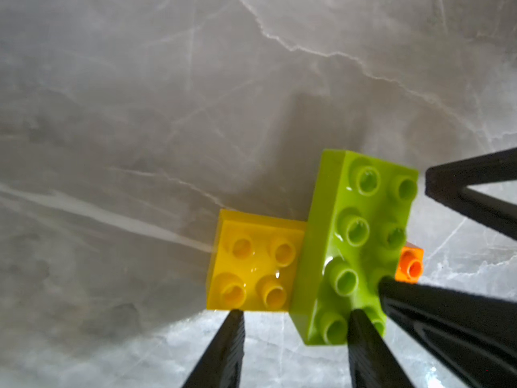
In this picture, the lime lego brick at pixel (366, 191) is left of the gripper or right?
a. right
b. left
a
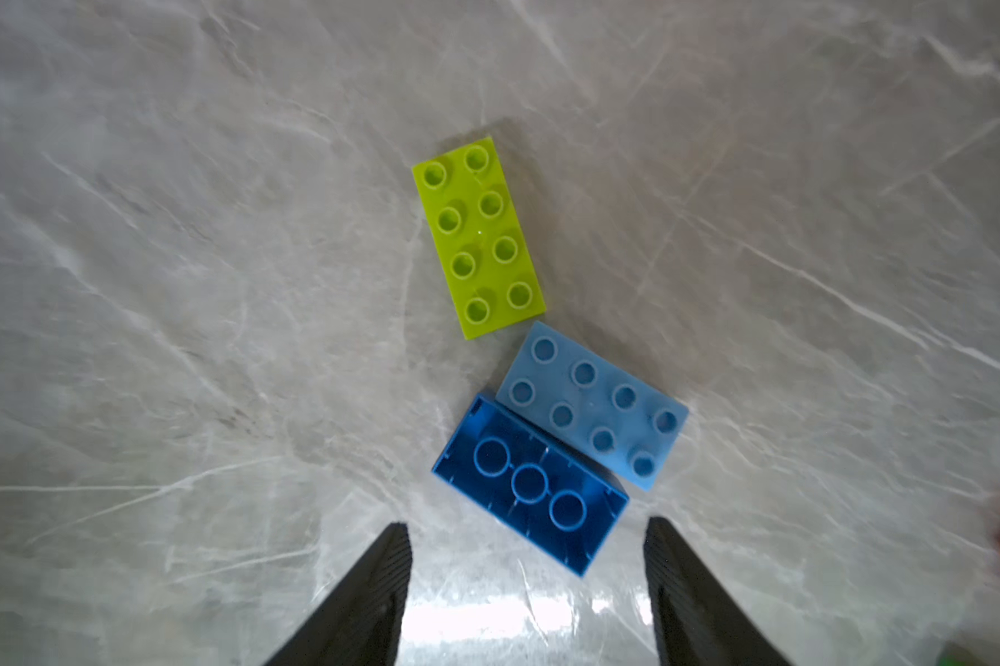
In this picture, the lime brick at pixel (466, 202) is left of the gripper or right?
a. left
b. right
a
